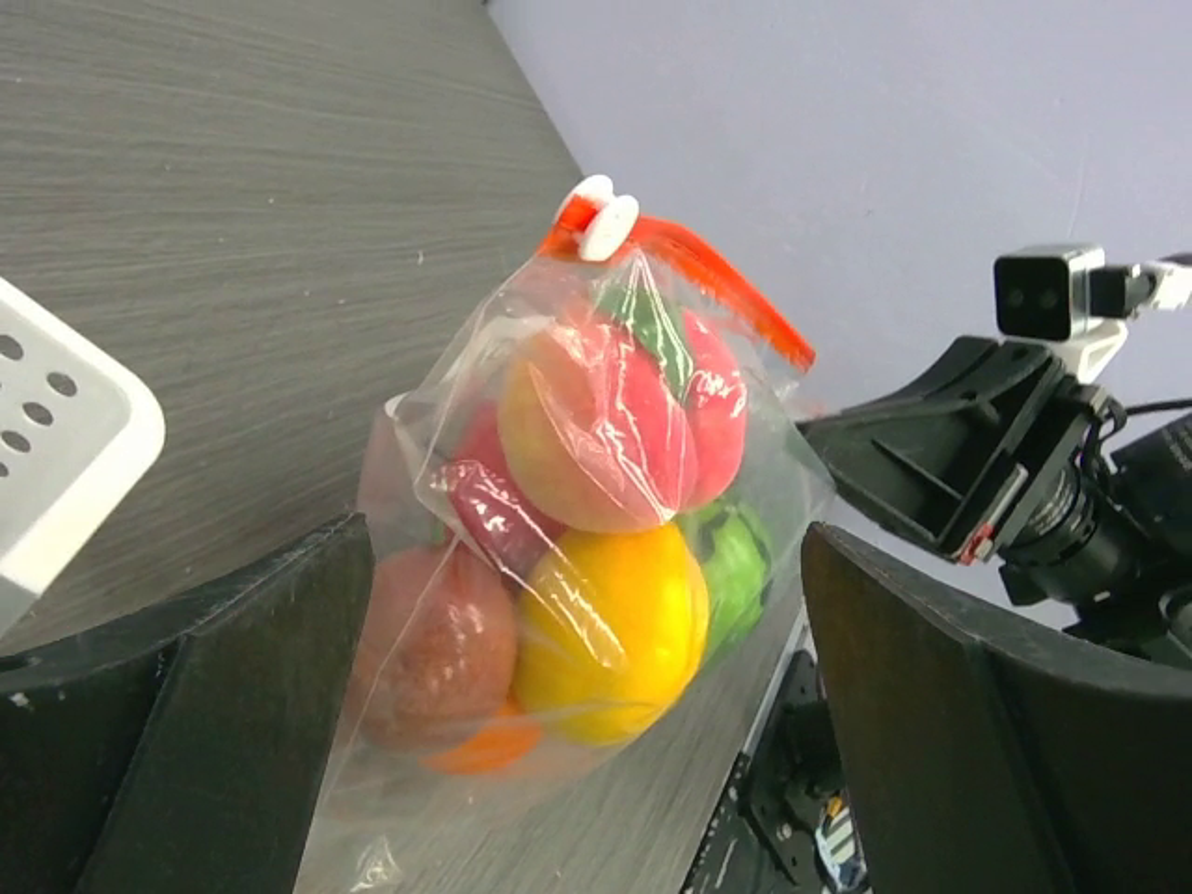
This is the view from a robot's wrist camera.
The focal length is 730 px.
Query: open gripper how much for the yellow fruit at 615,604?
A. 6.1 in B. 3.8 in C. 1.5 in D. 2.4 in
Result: D. 2.4 in
